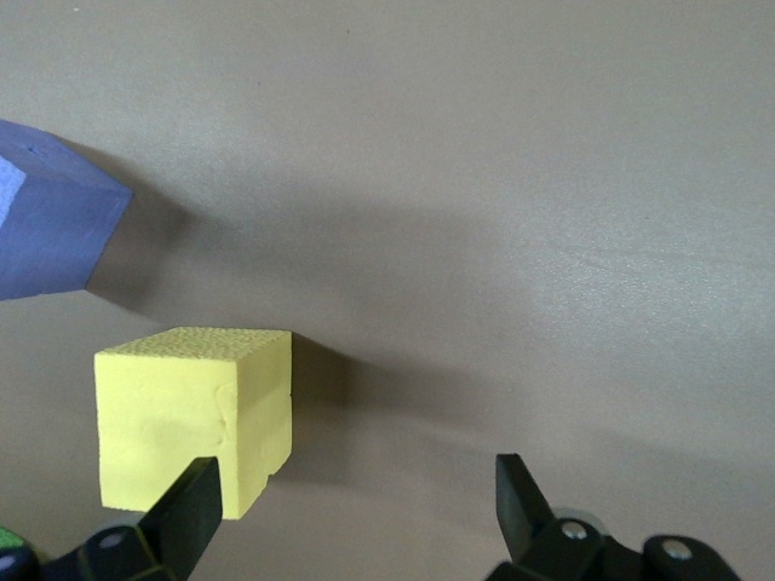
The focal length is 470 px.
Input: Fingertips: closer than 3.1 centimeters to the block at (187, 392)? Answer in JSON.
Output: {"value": false}
